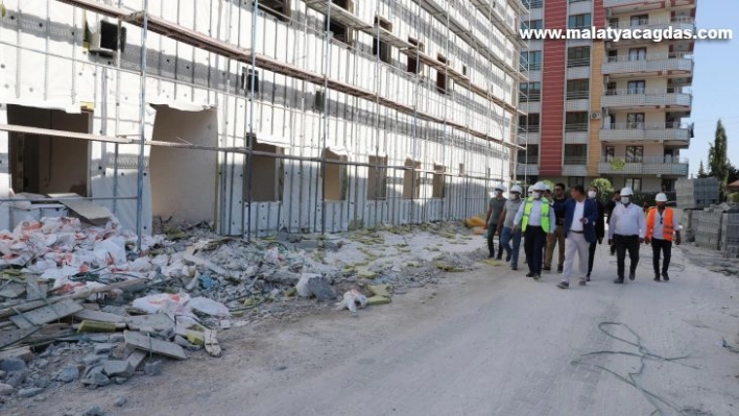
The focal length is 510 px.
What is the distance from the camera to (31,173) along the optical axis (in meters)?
11.3

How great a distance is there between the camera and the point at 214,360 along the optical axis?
4605 millimetres

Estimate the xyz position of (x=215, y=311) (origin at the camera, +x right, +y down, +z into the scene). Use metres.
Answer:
(-1.80, 1.21, 6.00)

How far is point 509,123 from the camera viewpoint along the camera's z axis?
1193 inches

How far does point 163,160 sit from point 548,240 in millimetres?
8736

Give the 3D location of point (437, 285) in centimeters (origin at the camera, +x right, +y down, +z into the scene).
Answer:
(112, 126, 837)

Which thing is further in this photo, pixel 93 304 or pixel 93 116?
pixel 93 116

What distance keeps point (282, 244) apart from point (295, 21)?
552 cm

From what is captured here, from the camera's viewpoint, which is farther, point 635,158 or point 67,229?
point 635,158

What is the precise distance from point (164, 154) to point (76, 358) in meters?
8.29

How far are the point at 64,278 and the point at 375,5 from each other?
12865 millimetres

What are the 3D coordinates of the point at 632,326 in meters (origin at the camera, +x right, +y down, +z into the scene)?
(3.11, 1.41, 6.08)

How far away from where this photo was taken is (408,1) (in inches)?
711

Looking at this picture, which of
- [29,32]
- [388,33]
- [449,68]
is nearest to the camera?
[29,32]

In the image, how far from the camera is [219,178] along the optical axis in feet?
36.1

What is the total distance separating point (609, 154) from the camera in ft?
143

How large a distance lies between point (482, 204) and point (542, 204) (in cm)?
1683

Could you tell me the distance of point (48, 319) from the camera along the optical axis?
482cm

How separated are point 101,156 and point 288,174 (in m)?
4.79

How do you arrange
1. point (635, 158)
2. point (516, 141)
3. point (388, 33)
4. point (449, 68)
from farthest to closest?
point (635, 158) → point (516, 141) → point (449, 68) → point (388, 33)

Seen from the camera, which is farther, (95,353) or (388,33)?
(388,33)

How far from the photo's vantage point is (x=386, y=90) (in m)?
16.6

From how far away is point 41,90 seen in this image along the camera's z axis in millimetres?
7762
